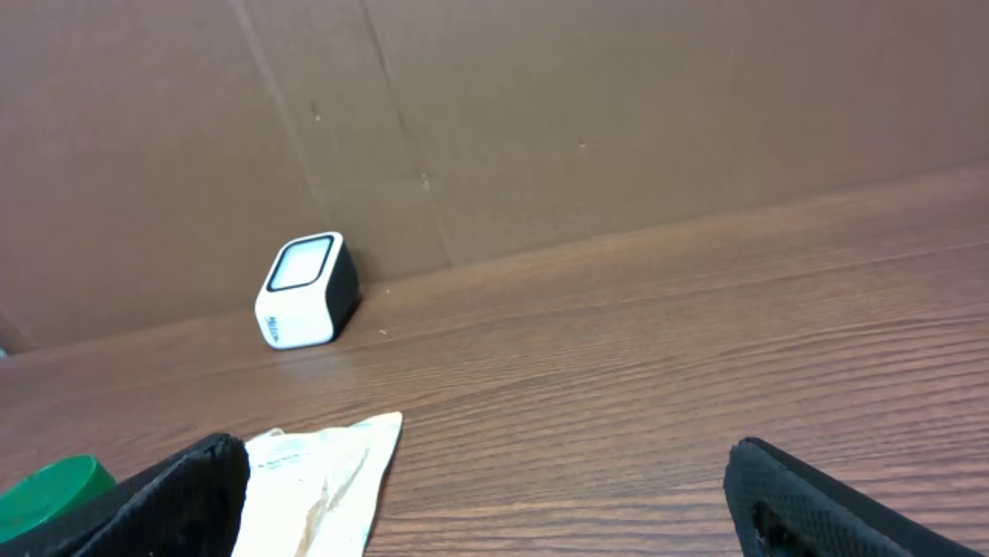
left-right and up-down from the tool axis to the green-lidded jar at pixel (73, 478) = 254 millimetres to the left, 166 millimetres down
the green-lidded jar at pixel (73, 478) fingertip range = 338 millimetres
